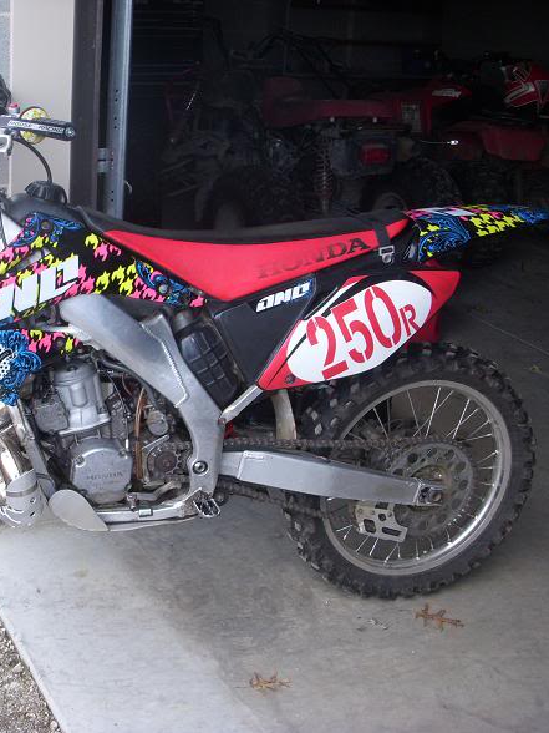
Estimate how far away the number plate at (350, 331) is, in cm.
233.4
